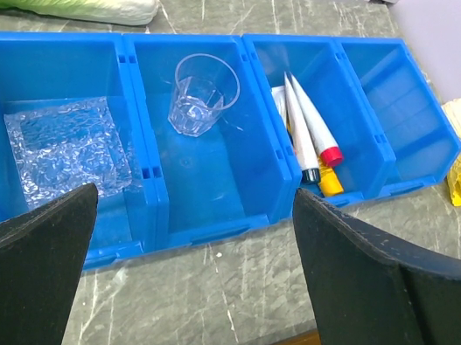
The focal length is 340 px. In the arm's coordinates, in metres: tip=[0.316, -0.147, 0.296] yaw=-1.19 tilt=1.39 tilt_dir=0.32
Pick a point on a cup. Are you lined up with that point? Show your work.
Cup: at (206, 90)
Spot straight below the gripper: (122, 281)
Error right in the picture ≈ 0.078 m
Error up in the picture ≈ 0.256 m
Picture right, in the arm's axes = (cos(yaw), sin(yaw)) = (cos(-1.19), sin(-1.19)) = (0.372, -0.928)
Picture up, in the arm's axes = (-sin(yaw), cos(yaw)) = (0.928, 0.372)
Move = error right × picture right + error up × picture up = 0.078 × (0.372, -0.928) + 0.256 × (0.928, 0.372) = (0.267, 0.023) m
Target = tip + move = (0.316, -0.147) + (0.267, 0.023) = (0.583, -0.124) m
Length of the move = √(0.267² + 0.023²) = 0.268 m
Lined up (within 0.02 m)? 0.268 ≥ 0.02, so no
